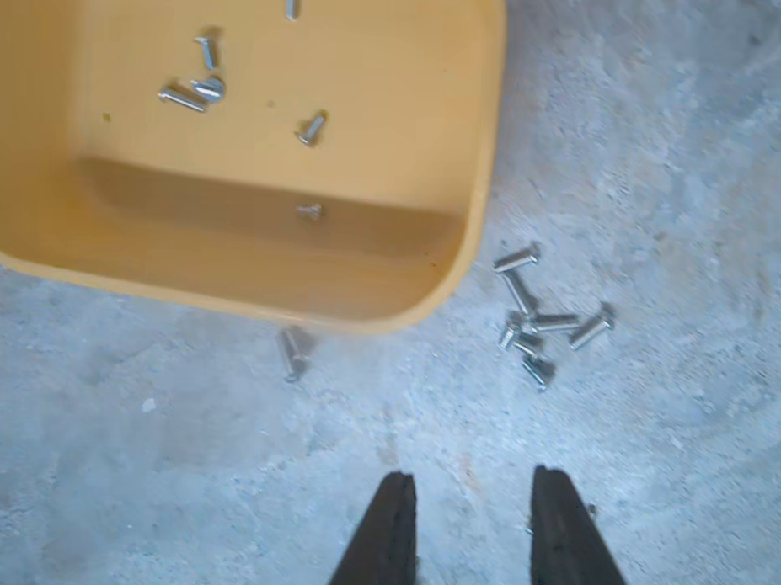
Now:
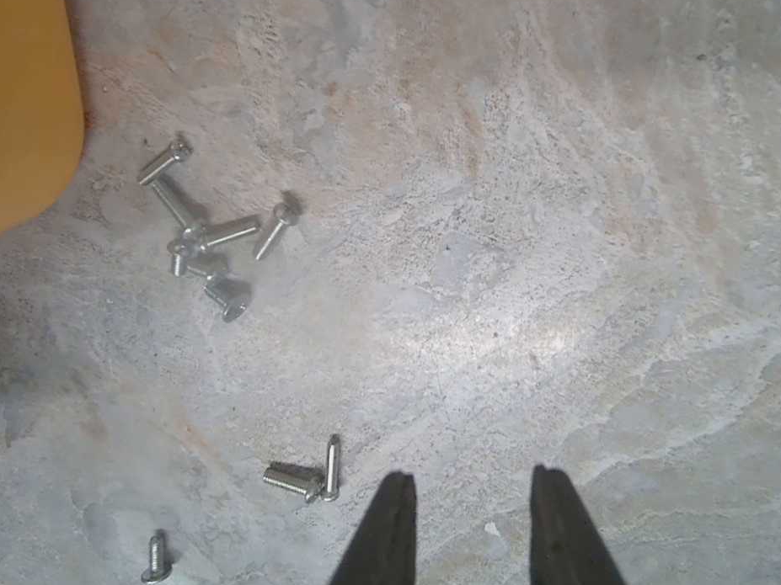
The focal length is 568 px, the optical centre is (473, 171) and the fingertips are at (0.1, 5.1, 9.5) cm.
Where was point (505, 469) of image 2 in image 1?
[732, 566]
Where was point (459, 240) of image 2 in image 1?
[734, 369]
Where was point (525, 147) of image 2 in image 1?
out of view
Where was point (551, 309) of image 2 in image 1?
out of view
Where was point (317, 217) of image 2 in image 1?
[624, 327]
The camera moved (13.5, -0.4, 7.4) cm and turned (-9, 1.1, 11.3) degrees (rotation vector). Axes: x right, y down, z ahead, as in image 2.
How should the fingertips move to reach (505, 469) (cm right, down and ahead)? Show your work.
Match in image 1: (732, 566)
Lens distortion: small
Without the rotation = (732, 566) rotated by (9, -1.1, -11.3) degrees = (756, 393)
Parallax in x = 756 - 505 = 251 px
Pixels from centre = 756 - 473 = 283 px
Depth = (focal length × move right - pixels from centre × move ahead) / parallax = (568 × 13.5 - 283 × 7.4) / 251 = (7668 - 2094.2) / 251 = 5573.8 / 251 = 22.2 cm
Right of the camera ≈ 1.3 cm
Down from the camera ≈ 10.8 cm
From the fingertips = (right, down, depth) - fingertips = (1.3, 10.8, 22.2) - (0.1, 5.1, 9.5) = (1.2, 5.7, 12.7) cm
Is that point where the fingertips would close? no
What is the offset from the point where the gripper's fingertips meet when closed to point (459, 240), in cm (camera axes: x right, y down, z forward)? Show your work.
Match in image 1: (734, 369)
Lens distortion: small
Without the rotation = (734, 369) rotated by (9, -1.1, -11.3) degrees = (736, 222)
Parallax in x = 736 - 459 = 277 px
Pixels from centre = 736 - 473 = 263 px
Depth = (focal length × move right - pixels from centre × move ahead) / parallax = (568 × 13.5 - 263 × 7.4) / 277 = (7668 - 1946.2) / 277 = 5721.8 / 277 = 20.7 cm
Right of the camera ≈ -0.5 cm
Down from the camera ≈ 2.3 cm
From the fingertips = (right, down, depth) - fingertips = (-0.5, 2.3, 20.7) - (0.1, 5.1, 9.5) = (-0.6, -2.8, 11.2) cm
Is that point where the fingertips would close? no
